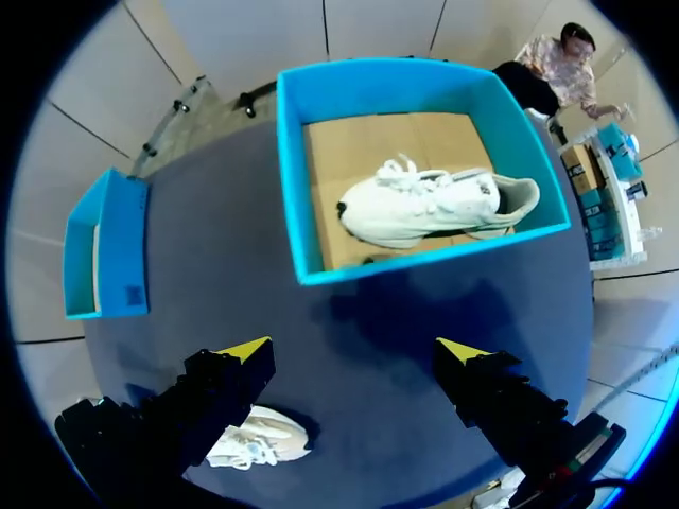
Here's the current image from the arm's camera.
<question>How much distance separates the camera from pixel x=395, y=438?
A) 89 millimeters
B) 306 millimeters
C) 165 millimeters</question>
<answer>B)</answer>
<question>What depth would a depth sensor at the camera report for pixel x=364, y=420?
A) 141 millimeters
B) 64 millimeters
C) 310 millimeters</question>
<answer>C)</answer>
<question>Is the camera closer to pixel x=401, y=233 than to pixel x=258, y=250?
A) Yes
B) No</question>
<answer>A)</answer>
<question>How far back from the lens is pixel x=220, y=231?
A) 707 millimeters
B) 78 millimeters
C) 163 millimeters
D) 340 millimeters</question>
<answer>D)</answer>
<question>How much distance separates the camera from pixel x=288, y=350?
A) 322 millimeters
B) 1530 millimeters
C) 701 millimeters</question>
<answer>A)</answer>
<question>Find the distance between pixel x=501, y=113 and the camera.
A) 519 millimeters
B) 271 millimeters</question>
<answer>B)</answer>
